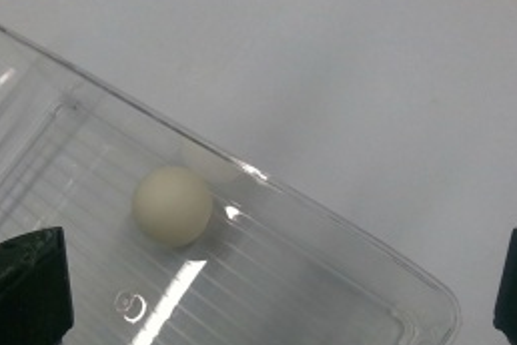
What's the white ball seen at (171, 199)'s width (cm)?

4.1 centimeters

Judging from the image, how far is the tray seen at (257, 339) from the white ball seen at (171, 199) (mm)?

84 millimeters

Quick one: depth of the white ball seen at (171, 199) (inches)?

8.9 inches

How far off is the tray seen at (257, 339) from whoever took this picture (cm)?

22.0 centimeters

